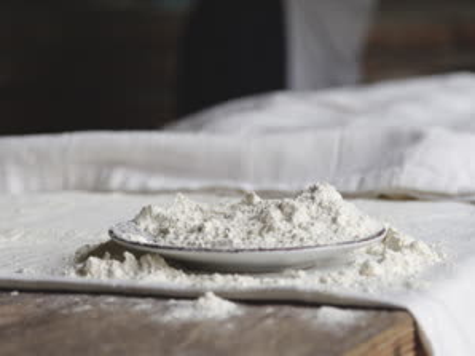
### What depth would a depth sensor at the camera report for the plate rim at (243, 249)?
Around 1.25 m

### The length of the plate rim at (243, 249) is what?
Around 0.20 m

